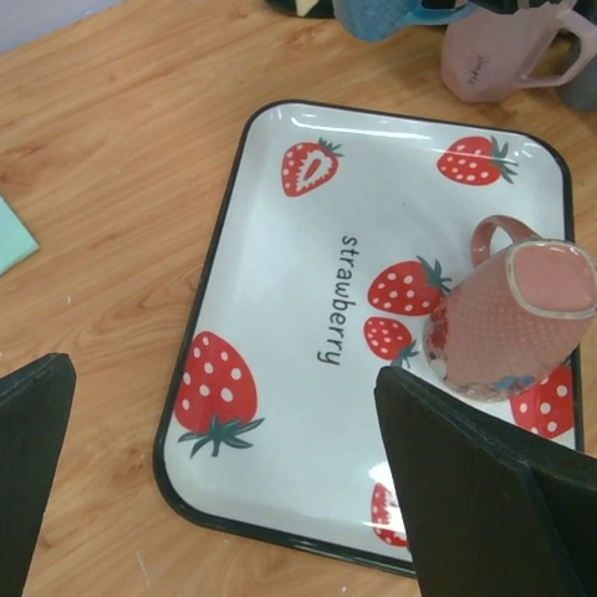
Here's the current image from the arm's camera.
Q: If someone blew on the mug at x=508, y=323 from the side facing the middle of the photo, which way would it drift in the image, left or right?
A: Right.
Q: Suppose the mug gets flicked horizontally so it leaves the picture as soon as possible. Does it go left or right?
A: Right.
